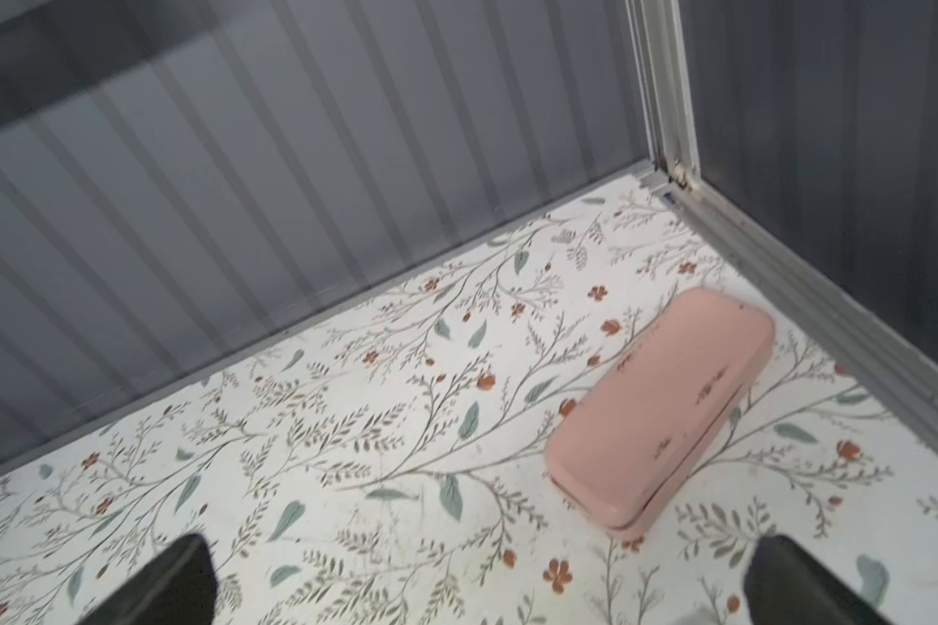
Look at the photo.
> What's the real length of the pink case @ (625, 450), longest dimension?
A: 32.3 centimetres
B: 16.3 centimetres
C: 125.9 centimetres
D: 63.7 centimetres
B
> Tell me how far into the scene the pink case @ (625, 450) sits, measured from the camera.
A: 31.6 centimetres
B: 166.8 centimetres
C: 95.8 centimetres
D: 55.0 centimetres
A
